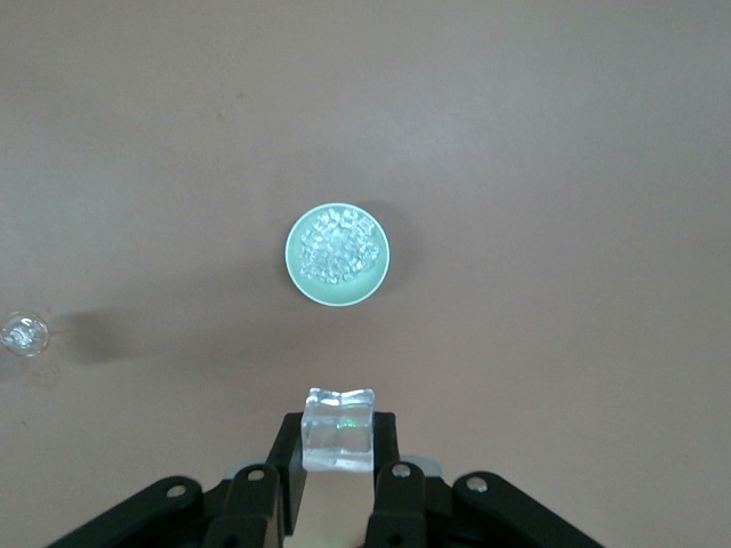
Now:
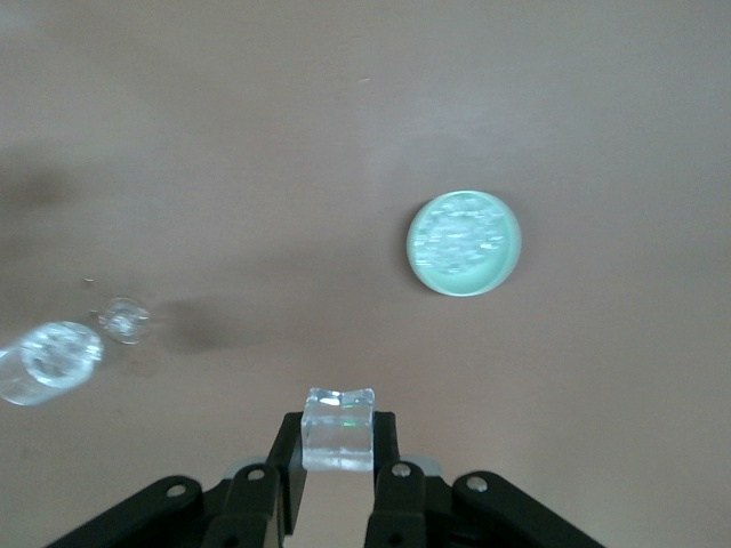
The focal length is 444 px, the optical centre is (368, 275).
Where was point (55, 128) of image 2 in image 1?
out of view
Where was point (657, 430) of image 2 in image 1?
[550, 433]
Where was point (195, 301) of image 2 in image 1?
[92, 314]
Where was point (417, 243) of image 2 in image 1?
[297, 255]
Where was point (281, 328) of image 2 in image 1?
[176, 338]
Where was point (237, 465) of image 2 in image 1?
[142, 472]
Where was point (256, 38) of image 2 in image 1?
[134, 58]
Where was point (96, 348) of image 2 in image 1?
out of view
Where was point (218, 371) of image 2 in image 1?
[118, 381]
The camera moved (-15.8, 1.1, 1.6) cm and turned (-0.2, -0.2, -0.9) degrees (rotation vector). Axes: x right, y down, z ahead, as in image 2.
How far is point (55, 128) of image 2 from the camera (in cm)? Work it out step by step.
Same point in image 1: out of view, so can't triangulate
Estimated depth ≈ 58.3 cm
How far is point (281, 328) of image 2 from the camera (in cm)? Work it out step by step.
Same point in image 1: (176, 338)
Lens distortion: small
Corrected for the turn = (176, 338) rotated by (0.2, 0.2, 0.9) degrees = (177, 333)
Disparity in x = 177 − 281 = -104 px
Pixels from centre = 177 − 368 = -191 px
Depth = (focal length × move right − pixels from centre × move ahead) / disparity = (444 × (-15.8) − (-191) × 1.6) / (-104) = (-7015.2 − (-305.6)) / (-104) = -6709.6 / (-104) = 64.5 cm
